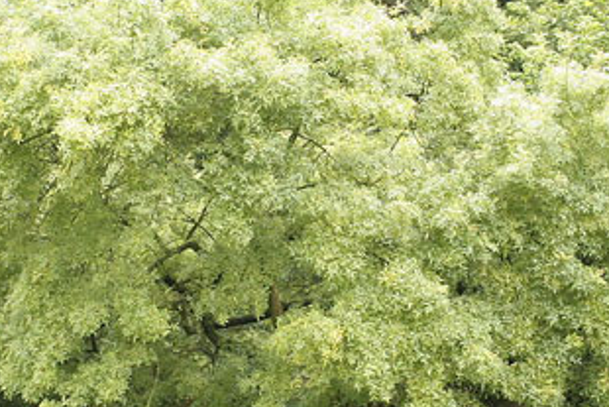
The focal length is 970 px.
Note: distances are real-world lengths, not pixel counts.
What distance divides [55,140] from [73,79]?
0.91 metres

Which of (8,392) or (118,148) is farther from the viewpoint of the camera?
(8,392)

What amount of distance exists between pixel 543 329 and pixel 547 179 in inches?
55.3

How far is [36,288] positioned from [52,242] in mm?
441

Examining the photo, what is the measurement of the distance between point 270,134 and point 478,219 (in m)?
2.09

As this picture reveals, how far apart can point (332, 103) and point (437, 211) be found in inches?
52.1

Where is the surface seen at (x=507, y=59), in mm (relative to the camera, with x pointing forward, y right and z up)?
(14081, 2921, 2063)

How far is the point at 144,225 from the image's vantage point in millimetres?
8588

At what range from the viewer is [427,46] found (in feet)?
32.0

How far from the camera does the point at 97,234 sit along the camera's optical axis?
8.86 meters

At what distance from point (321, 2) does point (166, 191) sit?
2.46m

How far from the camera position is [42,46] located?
7847 millimetres

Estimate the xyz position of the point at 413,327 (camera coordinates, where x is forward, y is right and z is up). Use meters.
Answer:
(8.44, 0.94, -1.07)

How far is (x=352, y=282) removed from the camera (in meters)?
8.50

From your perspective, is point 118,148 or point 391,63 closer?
point 118,148

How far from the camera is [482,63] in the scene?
35.3 ft

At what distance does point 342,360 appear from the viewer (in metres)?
8.35

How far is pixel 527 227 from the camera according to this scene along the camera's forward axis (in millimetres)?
9029

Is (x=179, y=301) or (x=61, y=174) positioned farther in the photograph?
(x=179, y=301)

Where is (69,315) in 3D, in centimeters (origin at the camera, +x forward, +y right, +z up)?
(866, -211, -101)

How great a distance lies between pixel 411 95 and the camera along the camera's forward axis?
36.8 ft
